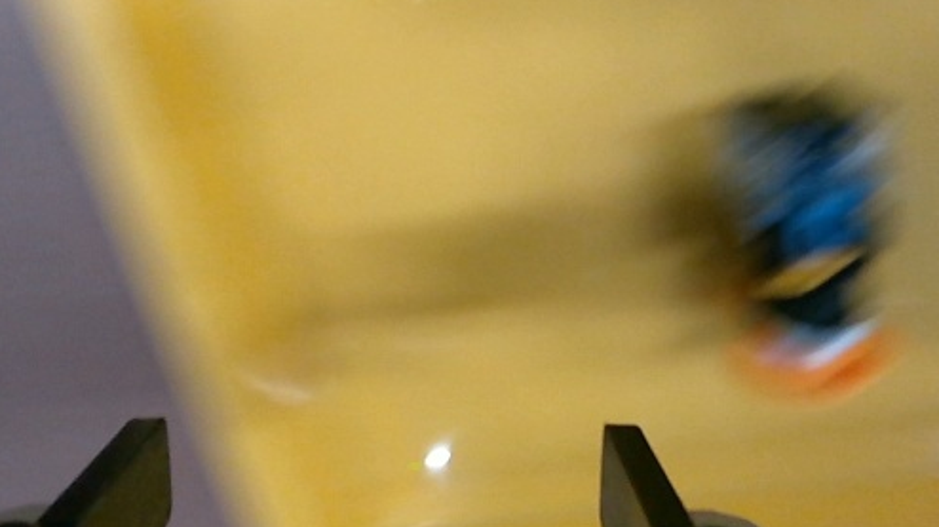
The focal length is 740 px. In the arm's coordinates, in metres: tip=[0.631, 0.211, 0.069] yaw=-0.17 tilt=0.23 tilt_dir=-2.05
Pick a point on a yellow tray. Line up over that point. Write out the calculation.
Yellow tray: at (402, 8)
Where the gripper would land: (421, 287)
Error right in the image ~ -0.004 m
Error up in the image ~ 0.087 m
Image right, in the arm's axes = (cos(yaw), sin(yaw)) = (cos(-0.17), sin(-0.17)) = (0.986, -0.169)
Image up, in the arm's axes = (-sin(yaw), cos(yaw)) = (0.169, 0.986)
Move = error right * image right + error up * image up = -0.004 * (0.986, -0.169) + 0.087 * (0.169, 0.986) = (0.011, 0.086) m
Target = tip + move = (0.631, 0.211) + (0.011, 0.086) = (0.642, 0.297) m
Length of the move = sqrt(0.011**2 + 0.086**2) = 0.087 m
Already lined up (within 0.02 m)? 0.087 >= 0.02, so no
